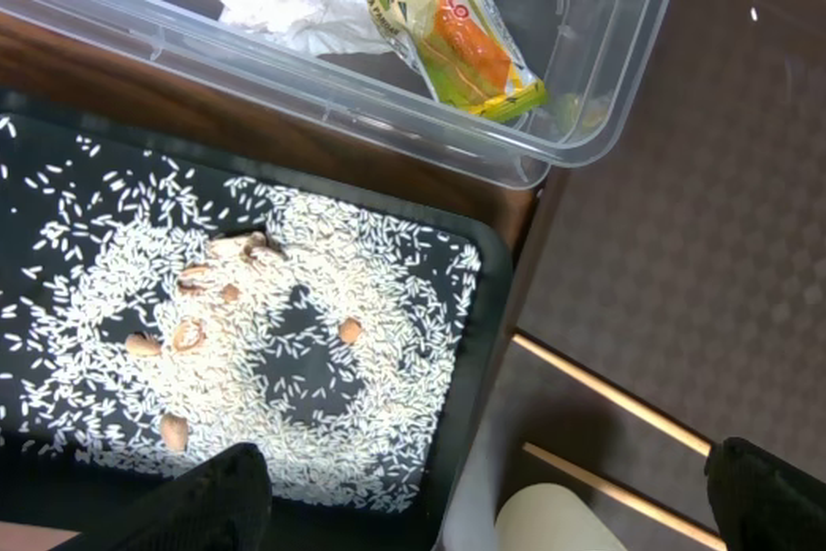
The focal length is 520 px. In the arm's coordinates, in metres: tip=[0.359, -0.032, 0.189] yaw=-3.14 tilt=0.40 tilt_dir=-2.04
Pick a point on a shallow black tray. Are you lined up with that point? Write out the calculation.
Shallow black tray: pixel (60, 493)
Where the gripper would land: (416, 310)
Error right in the picture ≈ -0.179 m
Error up in the picture ≈ -0.089 m
Picture right, in the arm's axes = (cos(yaw), sin(yaw)) = (cos(-3.14), sin(-3.14)) = (-1.000, -0.002)
Picture up, in the arm's axes = (-sin(yaw), cos(yaw)) = (0.002, -1.000)
Move = error right × picture right + error up × picture up = -0.179 × (-1.000, -0.002) + (-0.089) × (0.002, -1.000) = (0.179, 0.089) m
Goal = tip + move = (0.359, -0.032) + (0.179, 0.089) = (0.538, 0.057) m
Distance to move = √(0.179² + 0.089²) = 0.200 m
Lined up (within 0.02 m)? 0.200 ≥ 0.02, so no
